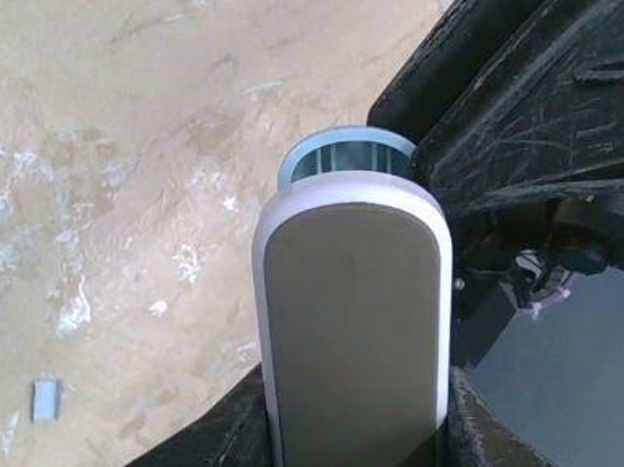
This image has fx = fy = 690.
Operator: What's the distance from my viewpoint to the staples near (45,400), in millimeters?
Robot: From the viewpoint of this photo, the staples near (45,400) is 398 mm away.
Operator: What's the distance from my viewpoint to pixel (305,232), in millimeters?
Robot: From the viewpoint of this photo, pixel (305,232) is 97 mm away.
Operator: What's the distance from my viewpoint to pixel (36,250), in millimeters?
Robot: From the viewpoint of this photo, pixel (36,250) is 389 mm away.
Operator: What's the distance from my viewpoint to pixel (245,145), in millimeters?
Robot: From the viewpoint of this photo, pixel (245,145) is 447 mm away.
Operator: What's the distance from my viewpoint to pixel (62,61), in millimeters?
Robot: From the viewpoint of this photo, pixel (62,61) is 388 mm away.
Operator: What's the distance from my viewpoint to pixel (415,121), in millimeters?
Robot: From the viewpoint of this photo, pixel (415,121) is 138 mm away.
